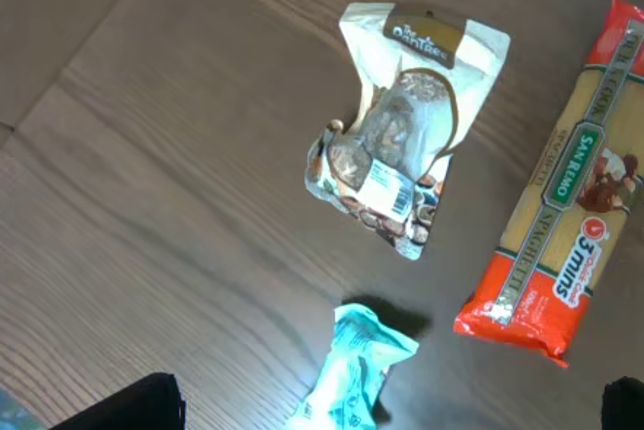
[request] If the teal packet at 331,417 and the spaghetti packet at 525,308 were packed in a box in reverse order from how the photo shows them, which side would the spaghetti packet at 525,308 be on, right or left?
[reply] left
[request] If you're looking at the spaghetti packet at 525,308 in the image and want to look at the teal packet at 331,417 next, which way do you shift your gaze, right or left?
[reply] left
